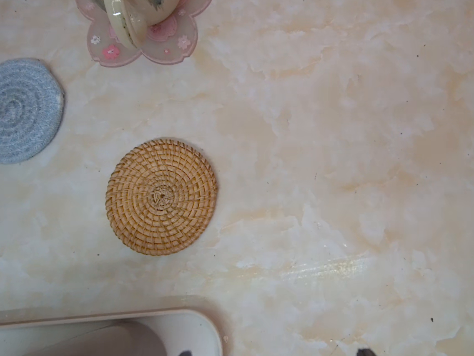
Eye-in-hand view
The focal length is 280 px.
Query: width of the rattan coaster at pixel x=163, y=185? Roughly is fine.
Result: A grasp on the rattan coaster at pixel x=163, y=185 requires a jaw opening of about 11 centimetres.
